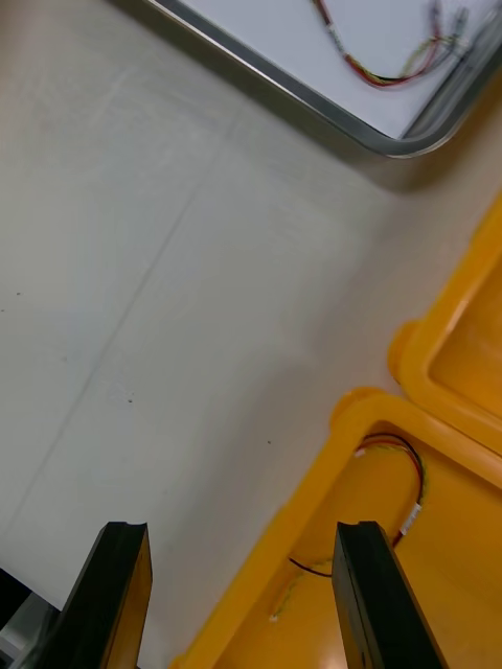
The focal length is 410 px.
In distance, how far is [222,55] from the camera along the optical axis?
0.295 meters

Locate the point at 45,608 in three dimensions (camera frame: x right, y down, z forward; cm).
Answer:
(-16.5, 23.1, 34.2)

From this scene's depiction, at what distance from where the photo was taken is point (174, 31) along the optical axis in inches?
11.75

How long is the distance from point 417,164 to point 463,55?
0.239 feet

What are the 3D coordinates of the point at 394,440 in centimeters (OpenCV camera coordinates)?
(10.8, 7.5, 29.0)

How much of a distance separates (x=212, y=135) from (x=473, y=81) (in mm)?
172

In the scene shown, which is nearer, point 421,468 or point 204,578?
point 421,468

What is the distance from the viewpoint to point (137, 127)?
0.305 metres

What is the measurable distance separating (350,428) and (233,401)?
0.100 metres

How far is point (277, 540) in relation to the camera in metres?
0.238

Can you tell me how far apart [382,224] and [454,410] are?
5.33 inches

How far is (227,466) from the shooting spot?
12.11 inches

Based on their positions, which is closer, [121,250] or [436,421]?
[436,421]

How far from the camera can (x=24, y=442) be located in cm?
32.9

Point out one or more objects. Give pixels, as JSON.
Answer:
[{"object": "bin cable", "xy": [412, 516]}]

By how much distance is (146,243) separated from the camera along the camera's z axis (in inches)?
12.05

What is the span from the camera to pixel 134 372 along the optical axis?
0.312 meters

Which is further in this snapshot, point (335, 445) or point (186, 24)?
point (186, 24)
